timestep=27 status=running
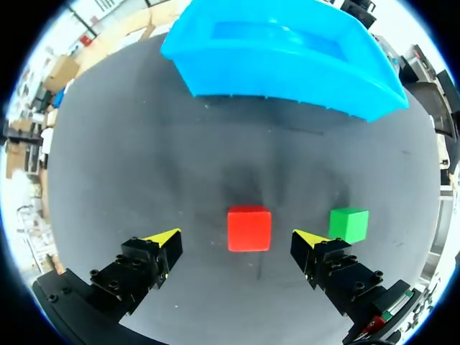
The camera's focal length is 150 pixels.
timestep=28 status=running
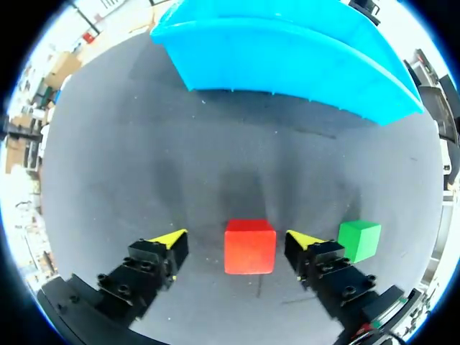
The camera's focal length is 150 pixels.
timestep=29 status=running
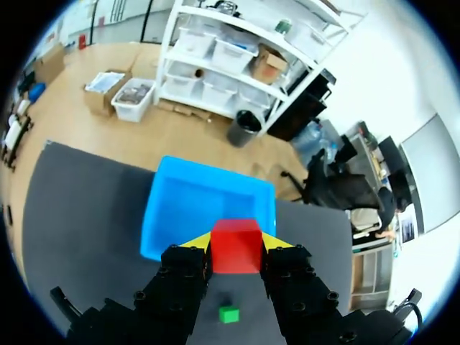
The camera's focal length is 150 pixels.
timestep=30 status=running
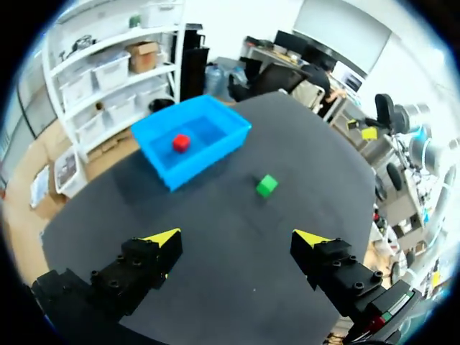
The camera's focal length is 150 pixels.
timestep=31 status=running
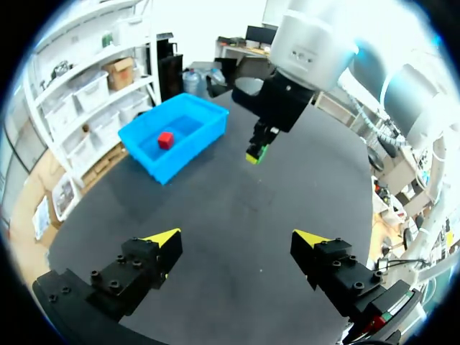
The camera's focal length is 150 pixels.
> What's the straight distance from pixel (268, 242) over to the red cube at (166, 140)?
30.5 centimeters
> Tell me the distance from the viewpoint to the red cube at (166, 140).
31.6 centimeters
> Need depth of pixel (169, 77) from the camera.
126.5 centimeters
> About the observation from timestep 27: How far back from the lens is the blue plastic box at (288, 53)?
6.6 centimeters
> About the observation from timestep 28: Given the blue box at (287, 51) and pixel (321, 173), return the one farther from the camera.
pixel (321, 173)
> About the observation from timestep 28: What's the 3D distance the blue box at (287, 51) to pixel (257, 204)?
10.4 centimeters
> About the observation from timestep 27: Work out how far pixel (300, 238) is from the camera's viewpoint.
8.3 centimeters
